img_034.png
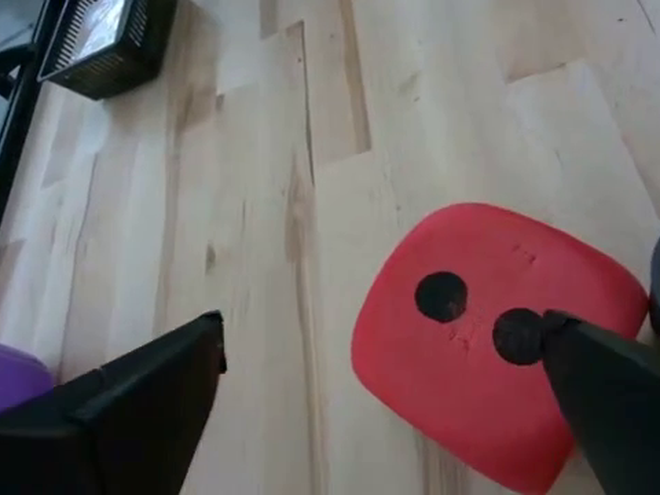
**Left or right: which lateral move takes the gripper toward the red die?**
right

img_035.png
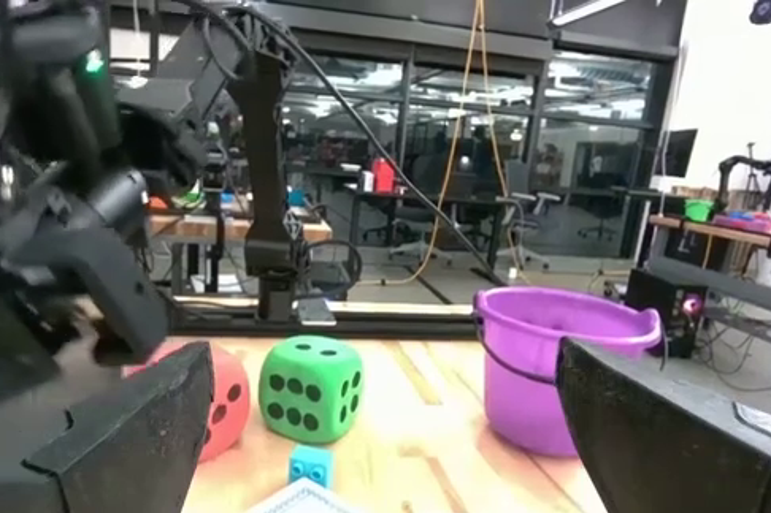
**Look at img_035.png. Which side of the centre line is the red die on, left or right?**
left

